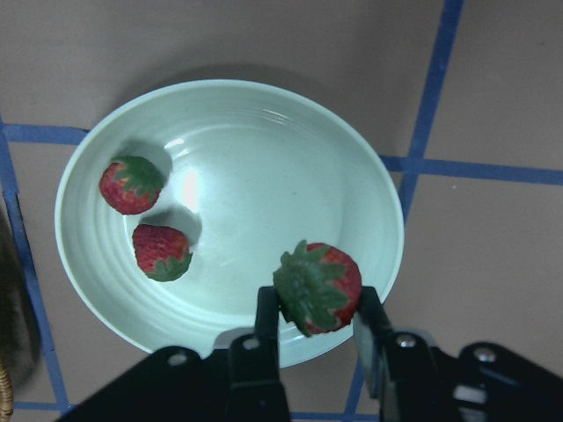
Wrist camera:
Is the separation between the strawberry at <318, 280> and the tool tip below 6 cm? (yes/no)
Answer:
yes
